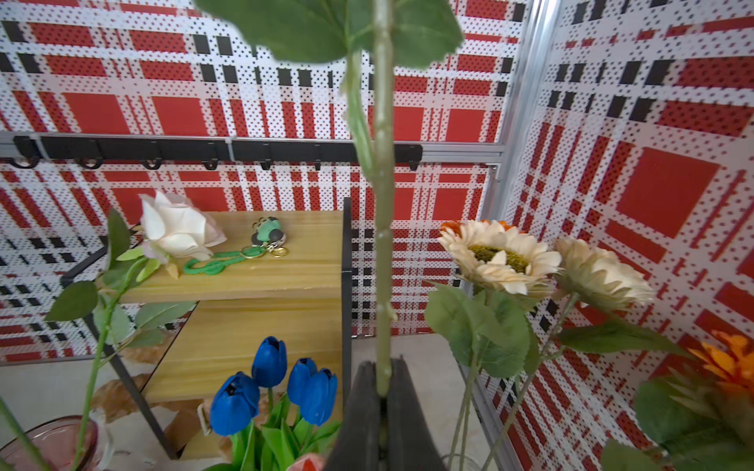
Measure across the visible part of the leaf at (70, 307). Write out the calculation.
Actual size ≈ 3.1 cm
Edge pixels: (69, 285), (72, 320)
Size in pixels = √((72 − 69)² + (320 − 285)²) = 35 px
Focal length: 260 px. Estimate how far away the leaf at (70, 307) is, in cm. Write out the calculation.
Distance = focal length × actual size ÷ size in pixels = 260 × 3.1 ÷ 35 = 23.0 cm
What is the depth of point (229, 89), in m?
0.411
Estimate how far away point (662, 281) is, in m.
0.279
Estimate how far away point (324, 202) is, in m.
0.532
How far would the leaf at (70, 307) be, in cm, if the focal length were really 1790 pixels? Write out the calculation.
Distance = focal length × actual size ÷ size in pixels = 1790 × 3.1 ÷ 35 = 158.5 cm
